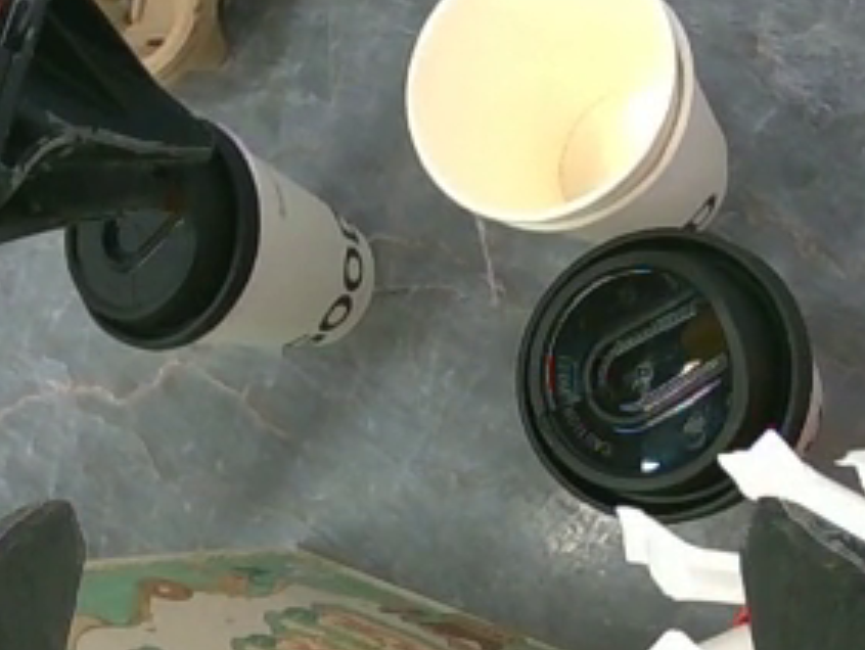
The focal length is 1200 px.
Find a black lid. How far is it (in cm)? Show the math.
Position in the image: (157, 271)
Opposite edges: (93, 311), (255, 201)
Apparent size = √((255 − 93)² + (311 − 201)²) = 196 px
Real size ≈ 7.5 cm
Distance from the camera = focal length × real size ÷ apparent size = 1200 × 7.5 ÷ 196 = 45.9 cm
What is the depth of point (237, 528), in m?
0.556
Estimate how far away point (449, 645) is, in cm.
45.4
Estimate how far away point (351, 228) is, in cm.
52.7
